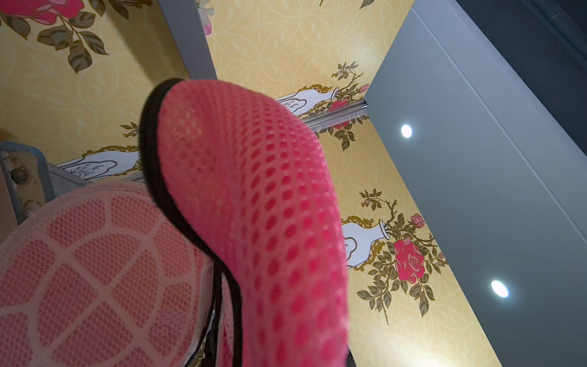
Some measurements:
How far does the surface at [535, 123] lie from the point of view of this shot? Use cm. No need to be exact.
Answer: 139 cm
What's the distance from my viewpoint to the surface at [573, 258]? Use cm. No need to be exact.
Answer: 140 cm
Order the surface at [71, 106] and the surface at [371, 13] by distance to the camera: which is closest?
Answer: the surface at [71, 106]
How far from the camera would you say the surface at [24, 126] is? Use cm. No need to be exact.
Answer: 47 cm
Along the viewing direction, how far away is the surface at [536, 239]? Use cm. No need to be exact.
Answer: 151 cm
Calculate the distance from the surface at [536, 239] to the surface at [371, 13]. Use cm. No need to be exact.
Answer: 180 cm
